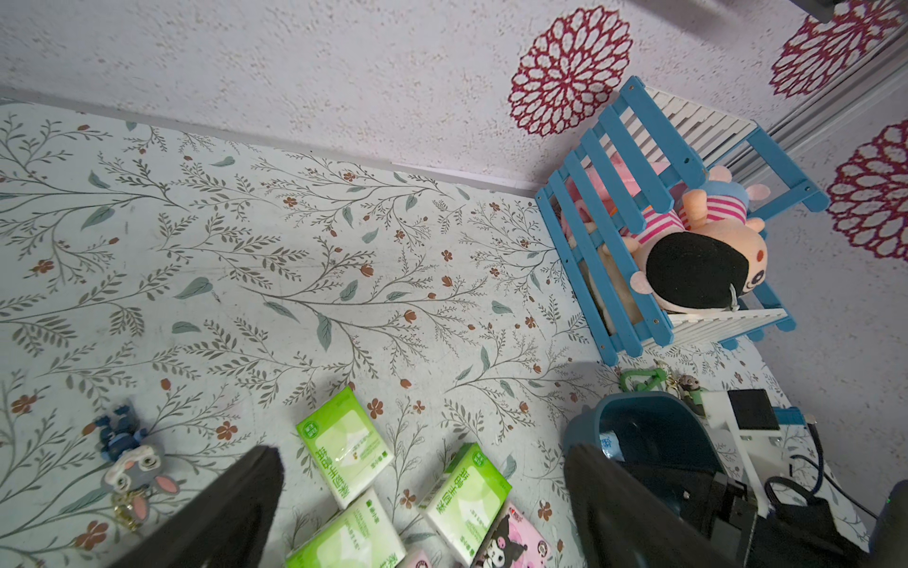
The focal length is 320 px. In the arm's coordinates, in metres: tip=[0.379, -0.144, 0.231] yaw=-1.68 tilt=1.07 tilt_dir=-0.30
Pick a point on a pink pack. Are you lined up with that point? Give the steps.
Pink pack: pixel (515, 547)
Where the gripper would land if lowered vertically: (347, 486)
Error right in the image ~ 0.153 m
Error up in the image ~ -0.043 m
Image right, in the arm's axes = (cos(yaw), sin(yaw)) = (cos(-1.68), sin(-1.68)) = (-0.109, -0.994)
Image up, in the arm's axes = (-sin(yaw), cos(yaw)) = (0.994, -0.109)
Move = error right * image right + error up * image up = 0.153 * (-0.109, -0.994) + (-0.043) * (0.994, -0.109) = (-0.059, -0.147) m
Goal = tip + move = (0.379, -0.144) + (-0.059, -0.147) = (0.320, -0.291) m
Length of the move = sqrt((-0.059)**2 + (-0.147)**2) = 0.158 m
Lined up (within 0.02 m)? 0.158 >= 0.02, so no
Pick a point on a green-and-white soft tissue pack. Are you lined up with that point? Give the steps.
Green-and-white soft tissue pack: pixel (357, 541)
Where the gripper would land if lowered vertically: (347, 486)
Error right in the image ~ 0.013 m
Error up in the image ~ -0.034 m
Image right, in the arm's axes = (cos(yaw), sin(yaw)) = (cos(-1.68), sin(-1.68)) = (-0.109, -0.994)
Image up, in the arm's axes = (-sin(yaw), cos(yaw)) = (0.994, -0.109)
Move = error right * image right + error up * image up = 0.013 * (-0.109, -0.994) + (-0.034) * (0.994, -0.109) = (-0.035, -0.009) m
Goal = tip + move = (0.379, -0.144) + (-0.035, -0.009) = (0.344, -0.153) m
Length of the move = sqrt((-0.035)**2 + (-0.009)**2) = 0.036 m
Lined up (within 0.02 m)? 0.036 >= 0.02, so no
